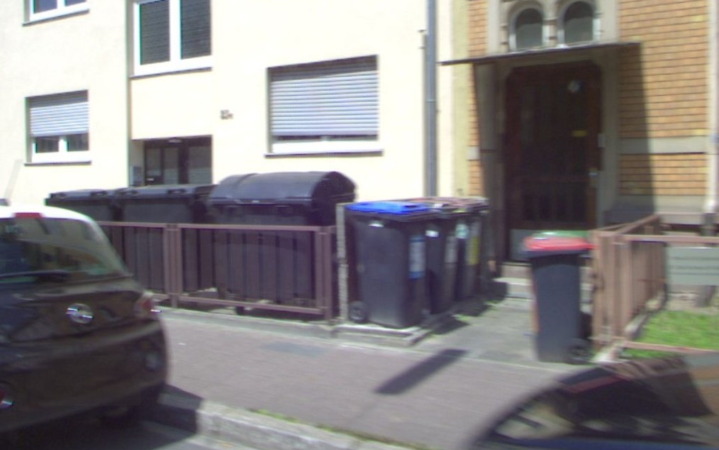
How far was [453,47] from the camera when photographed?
29.8ft

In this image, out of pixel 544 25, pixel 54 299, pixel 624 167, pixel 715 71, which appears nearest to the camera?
pixel 54 299

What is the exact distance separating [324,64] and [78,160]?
569 centimetres

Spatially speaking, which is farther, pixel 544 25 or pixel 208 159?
pixel 208 159

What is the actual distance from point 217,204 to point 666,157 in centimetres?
499

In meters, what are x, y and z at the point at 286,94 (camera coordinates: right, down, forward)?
(-1.14, -1.92, 10.57)

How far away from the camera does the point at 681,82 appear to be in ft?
25.8

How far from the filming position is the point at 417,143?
9.44 metres

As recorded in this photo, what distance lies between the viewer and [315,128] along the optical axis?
10.4 m

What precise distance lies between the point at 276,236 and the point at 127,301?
288cm

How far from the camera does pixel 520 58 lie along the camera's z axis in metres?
7.64

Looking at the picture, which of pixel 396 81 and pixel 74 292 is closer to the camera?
pixel 74 292

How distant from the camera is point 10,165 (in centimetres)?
1399

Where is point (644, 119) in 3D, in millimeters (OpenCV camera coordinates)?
(3211, -1150, 8065)

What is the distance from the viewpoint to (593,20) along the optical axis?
8.43 metres

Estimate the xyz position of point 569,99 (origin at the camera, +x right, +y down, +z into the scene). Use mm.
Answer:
(2525, -1469, 8578)

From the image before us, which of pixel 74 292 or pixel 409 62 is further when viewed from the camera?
pixel 409 62

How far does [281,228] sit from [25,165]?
931 centimetres

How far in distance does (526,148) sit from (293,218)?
3568 millimetres

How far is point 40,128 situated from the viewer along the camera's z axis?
1361 cm

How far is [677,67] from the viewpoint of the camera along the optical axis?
787 cm

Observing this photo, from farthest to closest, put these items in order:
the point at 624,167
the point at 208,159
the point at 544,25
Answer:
the point at 208,159 → the point at 544,25 → the point at 624,167

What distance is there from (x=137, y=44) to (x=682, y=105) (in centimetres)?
894
